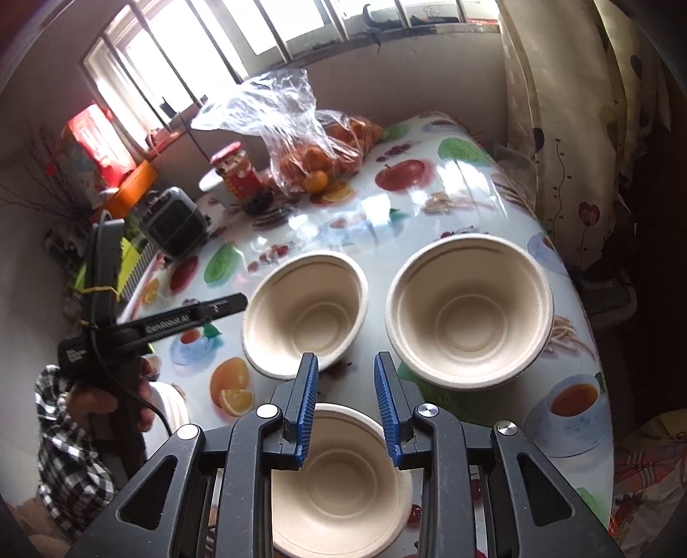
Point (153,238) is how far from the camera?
0.422 m.

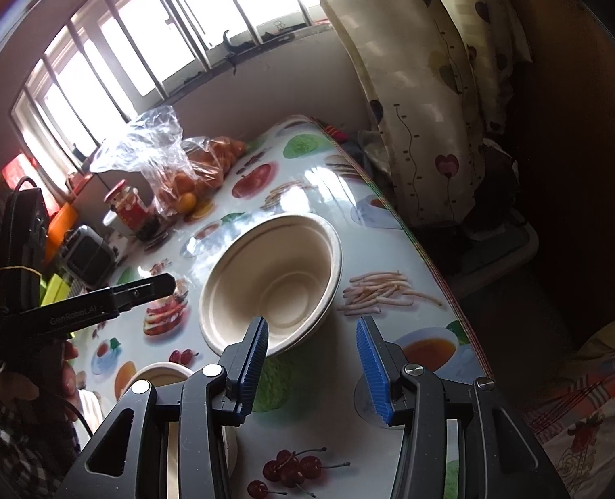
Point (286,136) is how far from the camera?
0.459 m.

